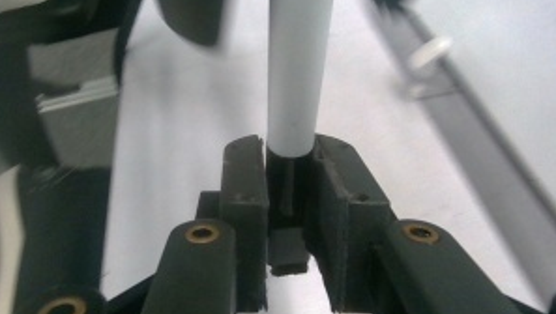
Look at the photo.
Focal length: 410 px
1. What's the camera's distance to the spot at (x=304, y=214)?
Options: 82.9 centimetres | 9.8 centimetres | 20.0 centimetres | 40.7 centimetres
9.8 centimetres
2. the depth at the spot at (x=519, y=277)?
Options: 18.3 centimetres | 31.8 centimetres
18.3 centimetres
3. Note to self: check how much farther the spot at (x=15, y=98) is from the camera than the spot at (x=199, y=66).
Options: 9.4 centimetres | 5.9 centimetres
9.4 centimetres
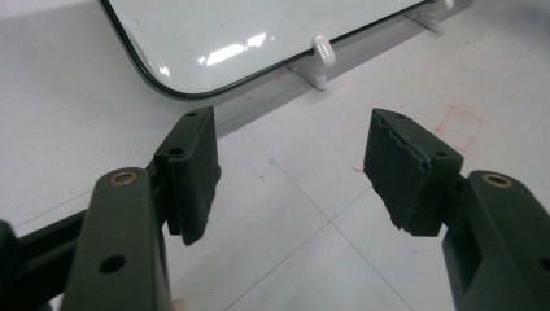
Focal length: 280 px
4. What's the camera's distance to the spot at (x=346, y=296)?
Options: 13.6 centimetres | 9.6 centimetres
13.6 centimetres
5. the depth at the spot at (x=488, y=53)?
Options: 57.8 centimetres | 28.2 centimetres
28.2 centimetres
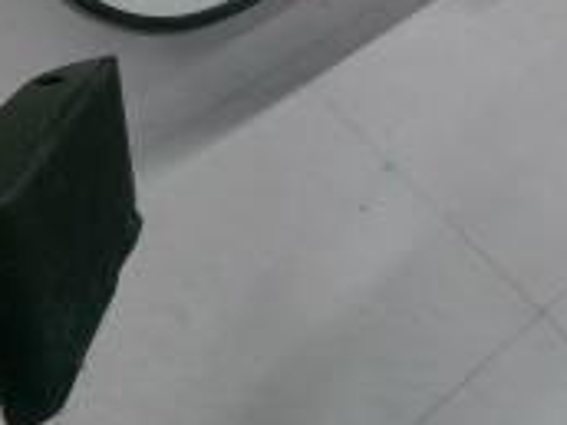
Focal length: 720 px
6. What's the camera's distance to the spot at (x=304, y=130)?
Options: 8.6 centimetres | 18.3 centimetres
18.3 centimetres
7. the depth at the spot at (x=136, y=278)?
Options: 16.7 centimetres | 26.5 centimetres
16.7 centimetres
